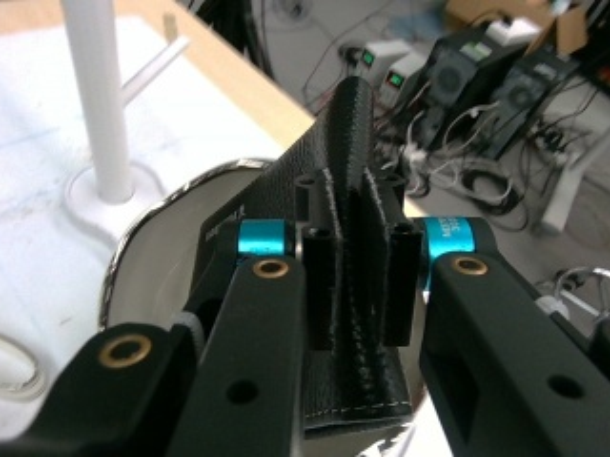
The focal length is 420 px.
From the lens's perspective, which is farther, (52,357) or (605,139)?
(605,139)

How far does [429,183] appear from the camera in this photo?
1.372m

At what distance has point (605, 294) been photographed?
1.170m

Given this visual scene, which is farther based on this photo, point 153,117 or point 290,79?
point 290,79

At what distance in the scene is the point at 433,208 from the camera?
51.37 inches

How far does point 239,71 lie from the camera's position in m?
0.416

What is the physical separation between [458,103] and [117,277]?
4.518ft

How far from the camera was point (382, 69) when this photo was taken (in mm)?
1591

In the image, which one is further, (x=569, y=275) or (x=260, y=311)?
(x=569, y=275)

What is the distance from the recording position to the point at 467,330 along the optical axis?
0.063 m

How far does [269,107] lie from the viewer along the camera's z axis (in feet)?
1.274

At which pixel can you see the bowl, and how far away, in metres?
(151, 277), 0.176 metres

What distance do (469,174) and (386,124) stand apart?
13.54 inches

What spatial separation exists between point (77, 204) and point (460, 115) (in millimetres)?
1353

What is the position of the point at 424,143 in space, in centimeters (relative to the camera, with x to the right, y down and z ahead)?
(42.1, -30.0, 145.6)

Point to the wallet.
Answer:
[338, 162]

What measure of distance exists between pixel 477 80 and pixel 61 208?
4.298ft

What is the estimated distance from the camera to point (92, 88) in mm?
200

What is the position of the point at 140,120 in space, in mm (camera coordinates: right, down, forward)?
(-130, -85, 329)
